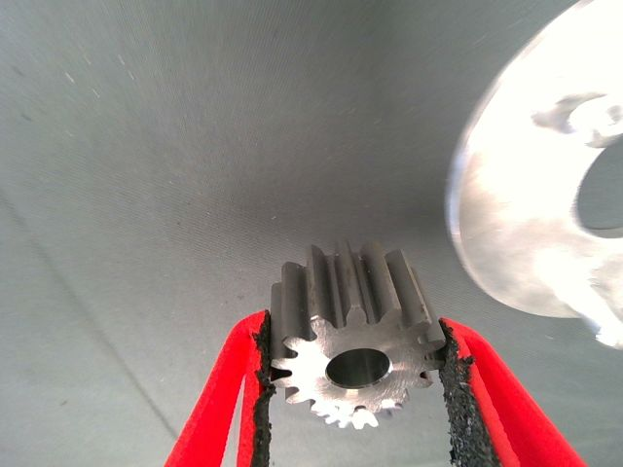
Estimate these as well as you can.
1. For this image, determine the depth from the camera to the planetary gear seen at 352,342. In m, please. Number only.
0.08
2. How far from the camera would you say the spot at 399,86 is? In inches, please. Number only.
5
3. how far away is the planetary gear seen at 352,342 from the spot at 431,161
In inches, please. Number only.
3
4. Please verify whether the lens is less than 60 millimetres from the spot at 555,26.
nope
